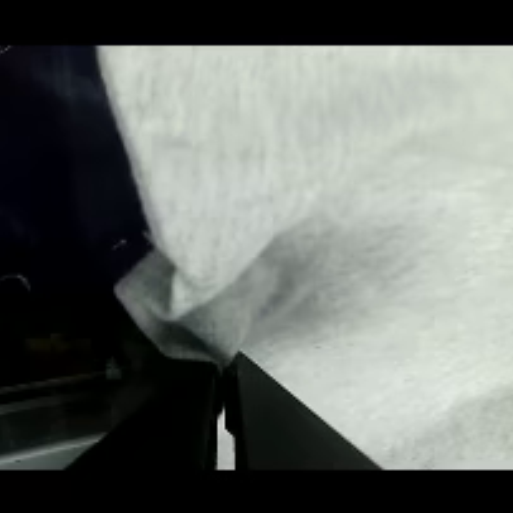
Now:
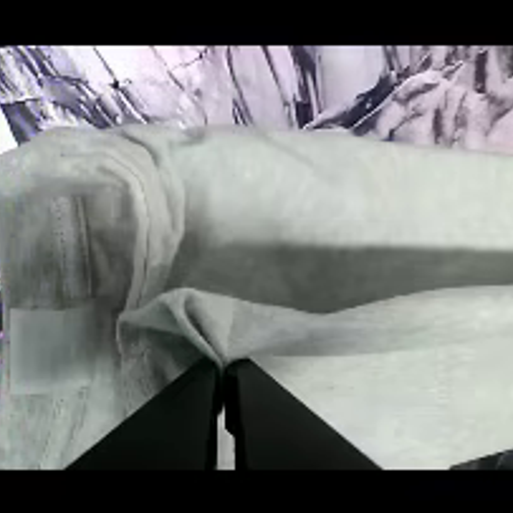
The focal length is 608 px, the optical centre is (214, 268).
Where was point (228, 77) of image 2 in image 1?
out of view
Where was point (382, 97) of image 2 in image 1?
out of view
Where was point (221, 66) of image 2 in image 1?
out of view
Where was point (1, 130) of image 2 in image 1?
out of view
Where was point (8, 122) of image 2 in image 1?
out of view
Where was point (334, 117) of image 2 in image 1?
out of view
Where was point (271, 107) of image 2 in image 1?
out of view
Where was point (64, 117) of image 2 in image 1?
out of view
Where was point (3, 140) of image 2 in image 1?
out of view
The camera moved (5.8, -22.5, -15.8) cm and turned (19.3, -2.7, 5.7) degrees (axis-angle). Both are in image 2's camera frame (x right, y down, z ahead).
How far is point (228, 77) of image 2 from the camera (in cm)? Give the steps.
Match in image 1: out of view, so can't triangulate
Depth by eye ~ 24.8 cm
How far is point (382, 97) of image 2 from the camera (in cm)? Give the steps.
Match in image 1: out of view, so can't triangulate
Depth by eye ~ 28.7 cm
